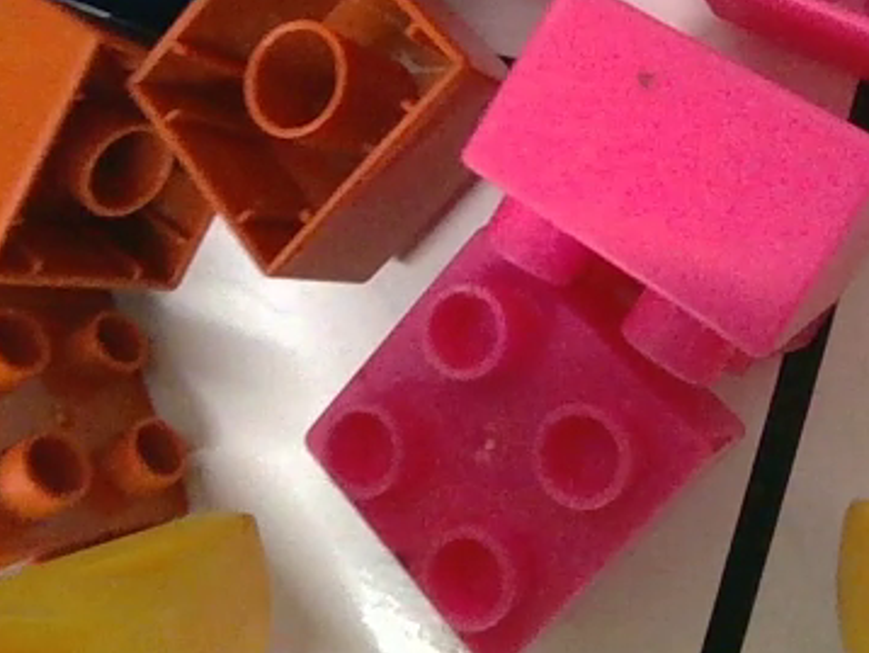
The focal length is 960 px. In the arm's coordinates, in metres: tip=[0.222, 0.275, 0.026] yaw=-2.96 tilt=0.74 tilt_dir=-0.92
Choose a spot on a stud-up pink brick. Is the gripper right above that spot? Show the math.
Stud-up pink brick: at (527, 452)
Spot straight below the gripper: (547, 560)
Gap right in the picture ≈ 0.000 m
Gap up in the picture ≈ 0.010 m
Picture right, in the arm's axes = (cos(yaw), sin(yaw)) = (cos(-2.96), sin(-2.96)) = (-0.984, -0.181)
Picture up, in the arm's axes = (-sin(yaw), cos(yaw)) = (0.181, -0.984)
Move = gap right * picture right + gap up * picture up = 0.000 * (-0.984, -0.181) + 0.010 * (0.181, -0.984) = (0.002, -0.010) m
Goal = tip + move = (0.222, 0.275) + (0.002, -0.010) = (0.224, 0.265) m
Distance to move = sqrt(0.002^2 + (-0.010)^2) = 0.010 m
Lined up (within 0.02 m)? 0.010 < 0.02, so yes
